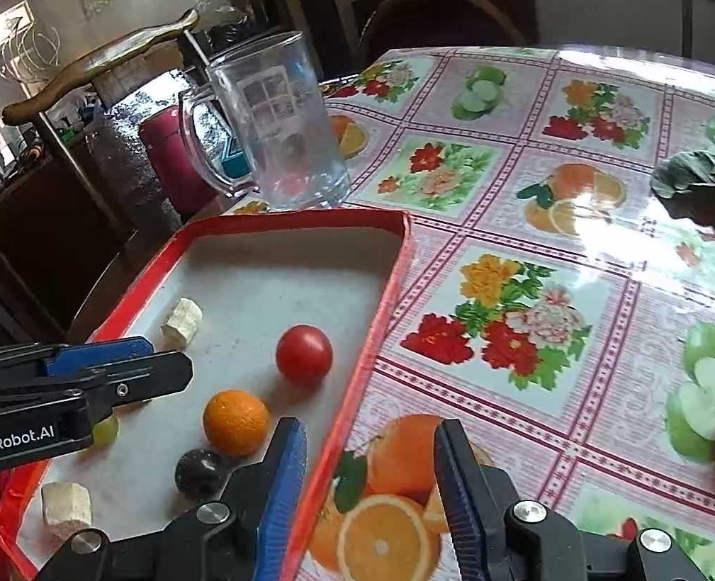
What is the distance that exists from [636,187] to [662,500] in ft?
0.78

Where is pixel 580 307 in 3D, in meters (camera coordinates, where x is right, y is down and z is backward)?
(0.127, 0.009, -0.226)

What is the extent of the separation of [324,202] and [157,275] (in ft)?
0.50

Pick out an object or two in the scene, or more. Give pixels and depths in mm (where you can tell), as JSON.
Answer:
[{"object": "dark plum", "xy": [200, 471], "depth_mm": 189}, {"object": "glass mug", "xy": [271, 135]}, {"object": "red-rimmed tray", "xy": [376, 319]}, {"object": "green grape", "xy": [105, 430]}, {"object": "red tomato", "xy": [304, 353], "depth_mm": 224}]

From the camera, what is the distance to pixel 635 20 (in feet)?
3.24

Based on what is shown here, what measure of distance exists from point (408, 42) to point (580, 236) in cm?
164.2

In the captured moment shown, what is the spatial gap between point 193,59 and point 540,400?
0.92 meters

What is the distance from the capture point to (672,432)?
0.16 m

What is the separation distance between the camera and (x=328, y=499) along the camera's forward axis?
0.19 meters

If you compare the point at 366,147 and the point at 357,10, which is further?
the point at 357,10

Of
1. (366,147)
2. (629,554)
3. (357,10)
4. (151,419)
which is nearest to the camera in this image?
(629,554)

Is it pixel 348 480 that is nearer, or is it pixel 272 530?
pixel 272 530

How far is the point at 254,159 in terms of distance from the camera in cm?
34.5

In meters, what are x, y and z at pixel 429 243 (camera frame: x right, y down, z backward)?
(0.051, -0.033, -0.303)

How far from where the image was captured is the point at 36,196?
35.54 inches

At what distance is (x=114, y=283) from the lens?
0.46m

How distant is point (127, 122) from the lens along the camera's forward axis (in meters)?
0.64

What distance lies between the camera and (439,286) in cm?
26.9
